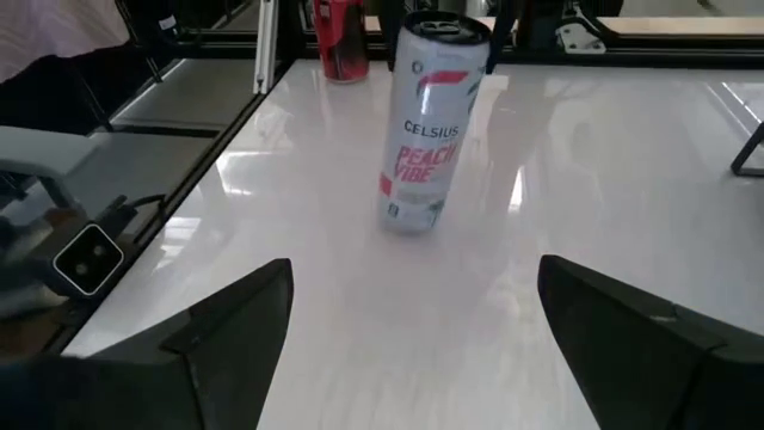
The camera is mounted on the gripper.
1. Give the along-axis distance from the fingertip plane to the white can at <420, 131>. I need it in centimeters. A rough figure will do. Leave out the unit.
16
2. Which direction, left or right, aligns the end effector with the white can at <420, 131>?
right
